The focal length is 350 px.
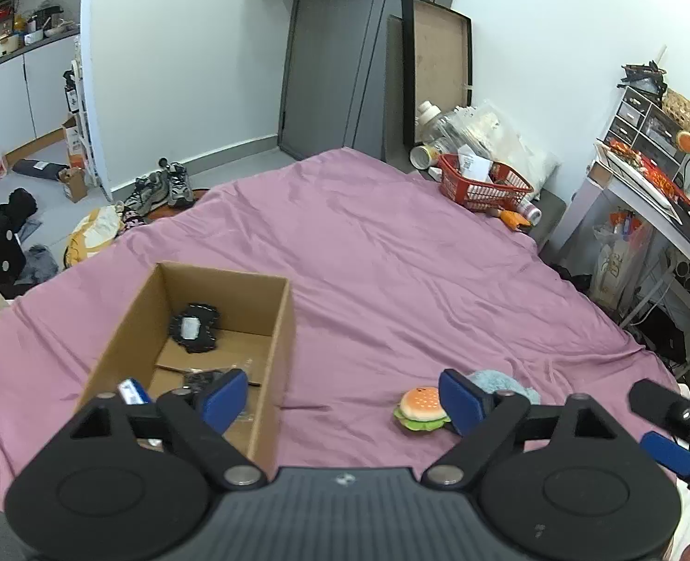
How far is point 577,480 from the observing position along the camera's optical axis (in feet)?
0.16

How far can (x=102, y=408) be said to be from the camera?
0.07m

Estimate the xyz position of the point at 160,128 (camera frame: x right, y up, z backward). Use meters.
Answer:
(-0.759, 0.634, -1.187)

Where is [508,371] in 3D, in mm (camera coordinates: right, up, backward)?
(200, -109, -378)

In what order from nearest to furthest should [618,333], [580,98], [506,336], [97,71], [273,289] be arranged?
1. [273,289]
2. [506,336]
3. [618,333]
4. [580,98]
5. [97,71]

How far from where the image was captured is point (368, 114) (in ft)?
4.24

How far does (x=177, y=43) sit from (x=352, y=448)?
144.0 centimetres

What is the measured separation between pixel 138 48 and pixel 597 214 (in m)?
1.65

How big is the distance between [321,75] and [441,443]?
150.0 centimetres

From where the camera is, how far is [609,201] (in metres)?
0.78

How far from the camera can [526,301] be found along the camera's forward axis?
492mm

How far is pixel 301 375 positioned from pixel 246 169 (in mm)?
1404

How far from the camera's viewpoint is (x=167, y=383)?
327mm

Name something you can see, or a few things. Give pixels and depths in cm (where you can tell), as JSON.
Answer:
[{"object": "white desk", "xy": [666, 227]}, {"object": "burger plush", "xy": [421, 408], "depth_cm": 31.1}, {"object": "red basket", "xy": [484, 186], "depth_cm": 63.8}, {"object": "purple bedsheet", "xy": [395, 270], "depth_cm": 50.2}, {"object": "open cardboard box", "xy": [281, 316], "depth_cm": 30.1}, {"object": "grey-blue fluffy plush", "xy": [500, 382]}]

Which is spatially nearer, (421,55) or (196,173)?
(421,55)

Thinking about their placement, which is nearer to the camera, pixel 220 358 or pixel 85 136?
pixel 220 358

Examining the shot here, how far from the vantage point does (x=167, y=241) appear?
1.542 feet

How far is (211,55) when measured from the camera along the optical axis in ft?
3.73
